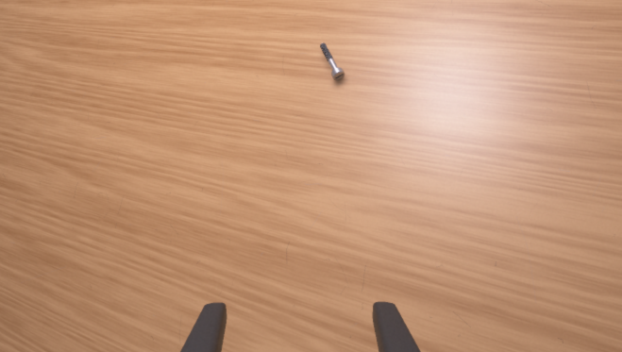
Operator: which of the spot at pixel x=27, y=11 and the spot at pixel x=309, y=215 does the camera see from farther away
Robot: the spot at pixel x=27, y=11
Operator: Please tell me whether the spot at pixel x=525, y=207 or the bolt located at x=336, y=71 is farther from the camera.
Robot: the bolt located at x=336, y=71
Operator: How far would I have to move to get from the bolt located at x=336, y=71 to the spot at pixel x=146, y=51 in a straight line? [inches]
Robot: 6.4 in
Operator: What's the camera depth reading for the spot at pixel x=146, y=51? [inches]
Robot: 15.1 in
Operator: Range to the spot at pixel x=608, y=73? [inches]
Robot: 10.1 in
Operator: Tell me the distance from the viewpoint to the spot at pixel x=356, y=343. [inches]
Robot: 9.8 in
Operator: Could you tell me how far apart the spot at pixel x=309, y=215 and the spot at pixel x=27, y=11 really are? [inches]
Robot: 14.1 in
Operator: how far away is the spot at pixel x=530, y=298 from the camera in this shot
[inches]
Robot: 9.1 in
